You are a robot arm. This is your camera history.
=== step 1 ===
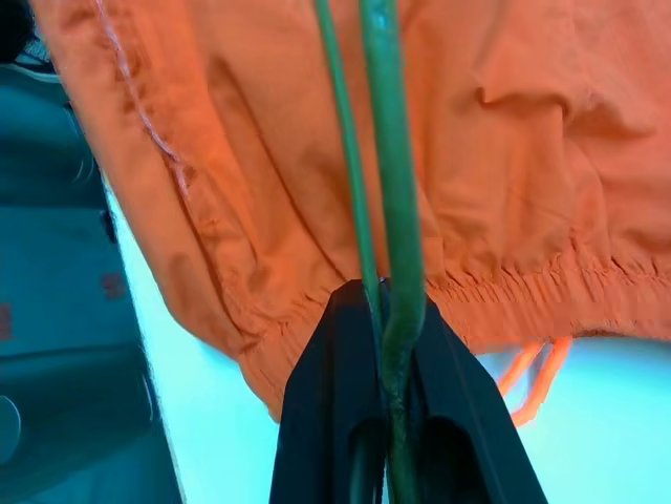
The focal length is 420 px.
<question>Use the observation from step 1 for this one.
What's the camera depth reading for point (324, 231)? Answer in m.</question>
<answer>Around 0.108 m.</answer>
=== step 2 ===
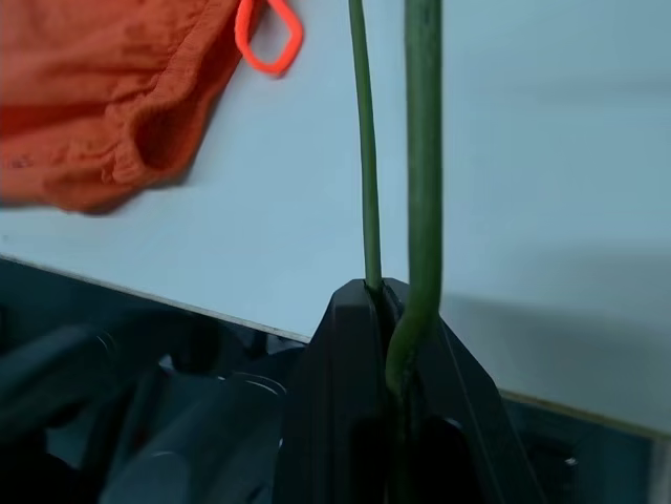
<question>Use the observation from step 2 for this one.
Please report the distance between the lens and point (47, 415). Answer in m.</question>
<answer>Around 0.412 m.</answer>
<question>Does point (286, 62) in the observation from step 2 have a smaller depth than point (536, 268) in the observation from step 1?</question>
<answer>Nope.</answer>
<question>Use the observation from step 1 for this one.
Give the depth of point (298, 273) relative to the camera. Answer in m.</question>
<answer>Around 0.109 m.</answer>
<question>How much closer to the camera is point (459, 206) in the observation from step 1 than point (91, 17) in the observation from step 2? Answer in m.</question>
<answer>0.111 m.</answer>
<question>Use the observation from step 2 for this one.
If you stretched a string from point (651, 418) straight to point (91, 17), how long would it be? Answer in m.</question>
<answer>Around 0.299 m.</answer>
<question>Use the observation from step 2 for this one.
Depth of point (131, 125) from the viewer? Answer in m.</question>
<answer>Around 0.197 m.</answer>
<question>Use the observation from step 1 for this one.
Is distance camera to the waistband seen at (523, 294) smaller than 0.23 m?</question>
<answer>Yep.</answer>
